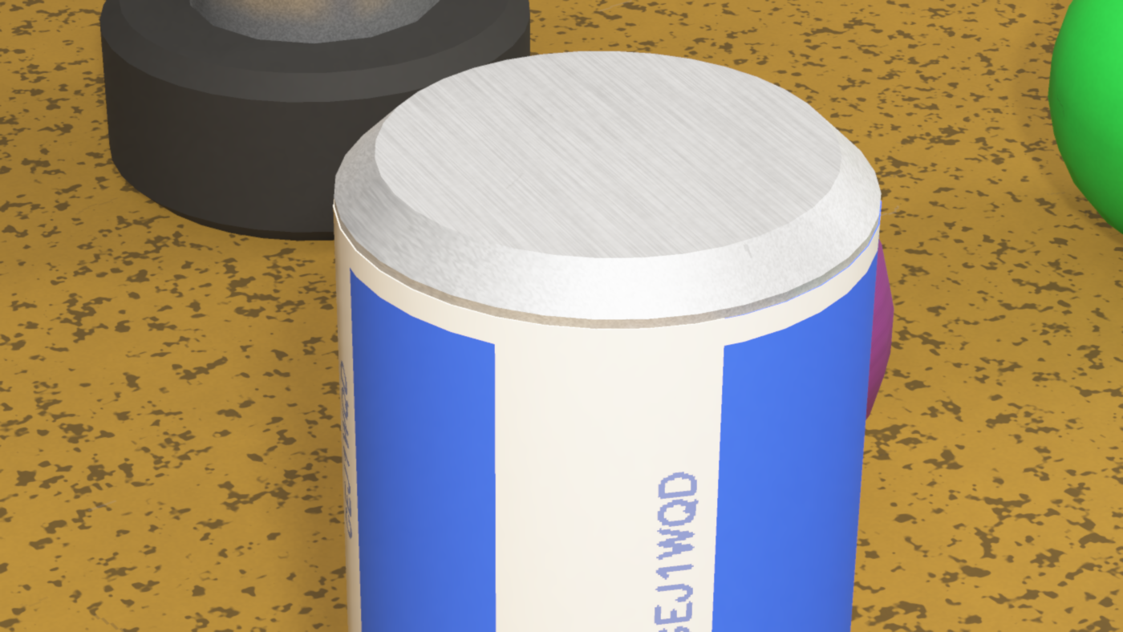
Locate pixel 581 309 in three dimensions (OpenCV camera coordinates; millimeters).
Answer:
(2, -1, 254)

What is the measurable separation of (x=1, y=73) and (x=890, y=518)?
241mm

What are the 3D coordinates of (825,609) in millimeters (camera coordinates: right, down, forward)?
(26, 29, 283)

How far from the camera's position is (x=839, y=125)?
58.7 cm

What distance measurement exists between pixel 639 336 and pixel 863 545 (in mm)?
206

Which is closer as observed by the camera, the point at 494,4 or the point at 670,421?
the point at 670,421

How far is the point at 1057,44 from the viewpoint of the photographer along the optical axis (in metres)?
0.525

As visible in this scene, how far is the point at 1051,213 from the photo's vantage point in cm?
55.3

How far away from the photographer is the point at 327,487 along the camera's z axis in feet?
1.531

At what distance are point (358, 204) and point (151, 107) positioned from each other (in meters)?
0.275

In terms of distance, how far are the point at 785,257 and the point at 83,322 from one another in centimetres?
27.6

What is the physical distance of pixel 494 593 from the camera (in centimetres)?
27.0

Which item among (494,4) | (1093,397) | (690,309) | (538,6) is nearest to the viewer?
(690,309)

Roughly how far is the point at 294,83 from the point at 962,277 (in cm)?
12.9

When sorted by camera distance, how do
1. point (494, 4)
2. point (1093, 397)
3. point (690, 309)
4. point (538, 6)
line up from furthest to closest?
point (538, 6) > point (494, 4) > point (1093, 397) > point (690, 309)

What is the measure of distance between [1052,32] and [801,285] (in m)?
0.384

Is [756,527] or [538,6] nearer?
[756,527]

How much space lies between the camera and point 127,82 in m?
0.540

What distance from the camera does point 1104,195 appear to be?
51.7cm

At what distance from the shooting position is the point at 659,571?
26.7cm

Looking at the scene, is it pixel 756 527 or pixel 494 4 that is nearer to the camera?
pixel 756 527

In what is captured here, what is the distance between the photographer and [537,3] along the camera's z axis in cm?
64.0

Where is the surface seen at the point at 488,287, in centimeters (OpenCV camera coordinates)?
(-0.7, -0.3, 25.6)
